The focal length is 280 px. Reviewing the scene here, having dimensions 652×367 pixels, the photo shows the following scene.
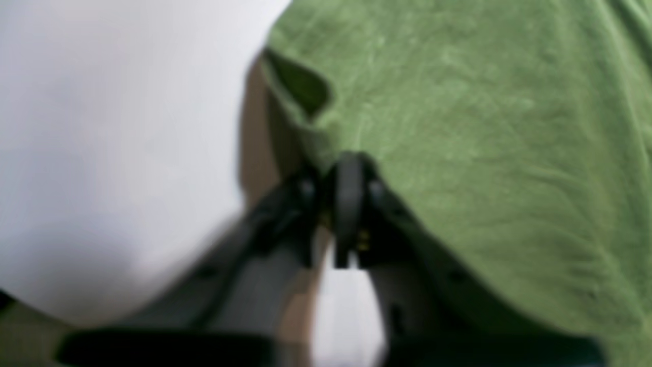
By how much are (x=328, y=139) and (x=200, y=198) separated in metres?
0.056

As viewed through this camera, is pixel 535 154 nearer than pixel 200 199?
No

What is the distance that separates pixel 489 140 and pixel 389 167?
60 millimetres

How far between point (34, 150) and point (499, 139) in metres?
0.200

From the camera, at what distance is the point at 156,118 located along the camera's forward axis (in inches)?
4.06

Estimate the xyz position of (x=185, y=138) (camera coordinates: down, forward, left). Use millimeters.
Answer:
(-19, 106, 56)

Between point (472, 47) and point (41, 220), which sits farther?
point (472, 47)

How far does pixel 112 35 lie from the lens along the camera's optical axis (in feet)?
0.314

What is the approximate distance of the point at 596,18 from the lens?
0.154 meters

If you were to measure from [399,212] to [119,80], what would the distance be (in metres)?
0.108

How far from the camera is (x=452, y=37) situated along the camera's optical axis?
0.436ft

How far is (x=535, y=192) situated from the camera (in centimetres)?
15.5

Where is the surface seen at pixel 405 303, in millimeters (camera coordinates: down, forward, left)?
(31, 72, -19)

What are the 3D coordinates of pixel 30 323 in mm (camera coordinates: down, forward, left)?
(51, 99, 111)

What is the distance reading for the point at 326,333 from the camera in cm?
13.3

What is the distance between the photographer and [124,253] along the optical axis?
10.6 cm

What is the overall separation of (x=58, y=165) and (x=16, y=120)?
1.9cm

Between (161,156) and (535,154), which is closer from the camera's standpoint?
(161,156)

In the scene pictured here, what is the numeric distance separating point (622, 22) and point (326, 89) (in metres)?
0.191

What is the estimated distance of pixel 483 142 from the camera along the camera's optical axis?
0.144m

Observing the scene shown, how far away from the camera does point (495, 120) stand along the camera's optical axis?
145mm
